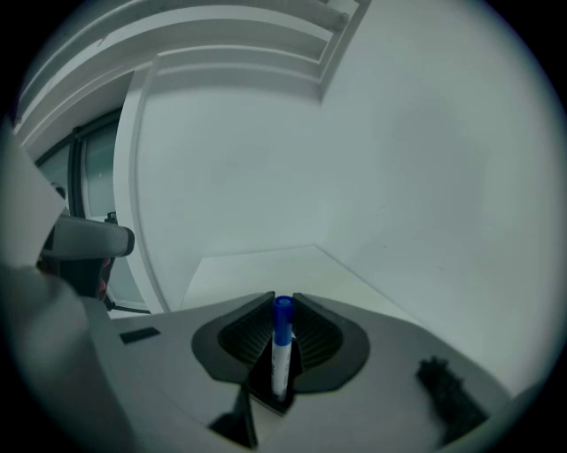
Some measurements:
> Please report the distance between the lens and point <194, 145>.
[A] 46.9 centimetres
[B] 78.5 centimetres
[A]
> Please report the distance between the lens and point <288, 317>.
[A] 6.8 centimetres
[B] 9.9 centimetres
[B]
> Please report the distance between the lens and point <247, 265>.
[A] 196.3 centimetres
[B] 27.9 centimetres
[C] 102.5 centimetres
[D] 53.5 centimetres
[D]
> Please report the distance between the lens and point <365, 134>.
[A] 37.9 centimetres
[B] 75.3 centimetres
[A]
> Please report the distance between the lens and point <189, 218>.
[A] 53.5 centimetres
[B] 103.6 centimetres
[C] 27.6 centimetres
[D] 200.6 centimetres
[A]
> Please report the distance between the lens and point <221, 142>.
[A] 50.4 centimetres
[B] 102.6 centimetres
[A]
